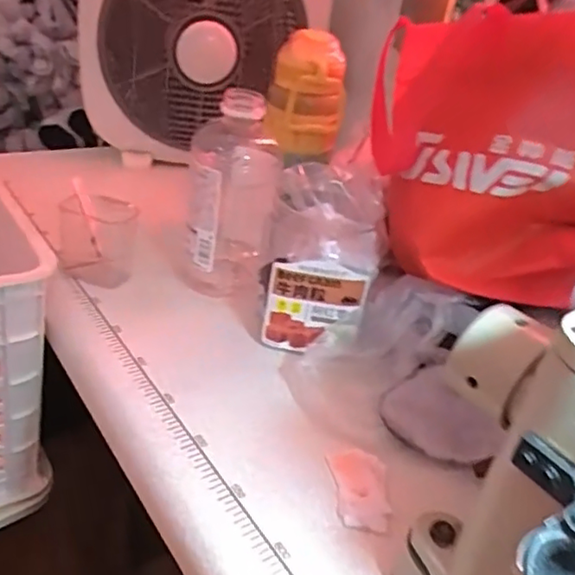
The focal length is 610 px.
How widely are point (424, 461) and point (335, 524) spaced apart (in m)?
0.09

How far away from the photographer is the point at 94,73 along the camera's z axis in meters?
0.98

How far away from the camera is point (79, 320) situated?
0.56 metres

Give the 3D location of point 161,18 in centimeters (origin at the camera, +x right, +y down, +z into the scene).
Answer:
(-15.5, -33.0, 72.8)

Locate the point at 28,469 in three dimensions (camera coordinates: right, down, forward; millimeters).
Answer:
(-269, 188, 617)

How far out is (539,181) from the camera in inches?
16.98

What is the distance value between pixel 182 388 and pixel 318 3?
0.59 m

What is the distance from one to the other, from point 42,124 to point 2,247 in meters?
0.36

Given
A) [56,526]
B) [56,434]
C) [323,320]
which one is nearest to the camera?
[323,320]

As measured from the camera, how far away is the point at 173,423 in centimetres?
45.6

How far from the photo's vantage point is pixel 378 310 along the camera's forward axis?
0.53m

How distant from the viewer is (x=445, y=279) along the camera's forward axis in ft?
1.66

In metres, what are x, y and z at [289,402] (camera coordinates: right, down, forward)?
(0.001, 0.094, 0.499)

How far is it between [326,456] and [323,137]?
35.4cm

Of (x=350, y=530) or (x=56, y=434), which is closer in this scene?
(x=350, y=530)

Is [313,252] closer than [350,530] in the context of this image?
No

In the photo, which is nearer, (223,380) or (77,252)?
(223,380)

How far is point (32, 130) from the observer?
3.728 ft

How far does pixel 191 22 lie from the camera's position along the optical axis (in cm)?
75.7

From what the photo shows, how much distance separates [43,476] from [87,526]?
0.838 ft

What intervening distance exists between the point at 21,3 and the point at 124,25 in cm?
44.0

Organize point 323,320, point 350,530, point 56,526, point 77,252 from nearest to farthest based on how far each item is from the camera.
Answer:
1. point 350,530
2. point 323,320
3. point 77,252
4. point 56,526

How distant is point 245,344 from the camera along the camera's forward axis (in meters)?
0.55
